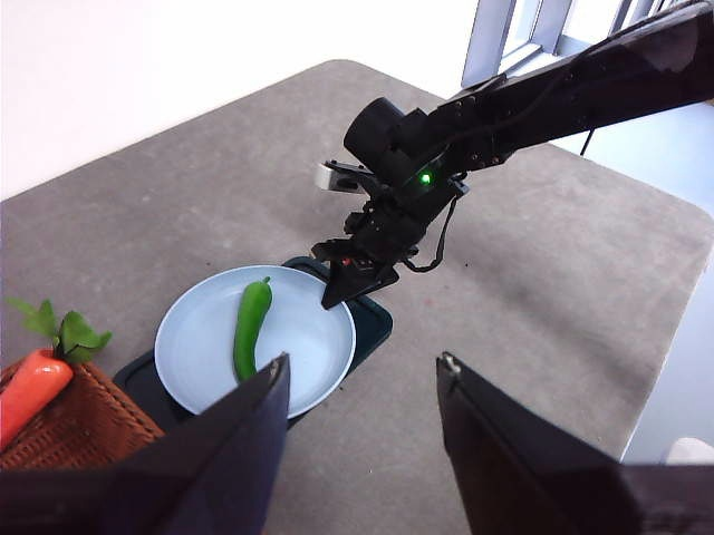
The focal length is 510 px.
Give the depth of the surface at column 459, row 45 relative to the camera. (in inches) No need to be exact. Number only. 59
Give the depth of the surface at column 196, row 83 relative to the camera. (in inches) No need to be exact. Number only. 32
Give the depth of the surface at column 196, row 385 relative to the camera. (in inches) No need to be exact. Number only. 20
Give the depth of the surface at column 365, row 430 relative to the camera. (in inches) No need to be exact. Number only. 19
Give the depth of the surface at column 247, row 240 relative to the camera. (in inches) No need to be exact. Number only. 26
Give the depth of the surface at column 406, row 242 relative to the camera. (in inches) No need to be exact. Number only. 18
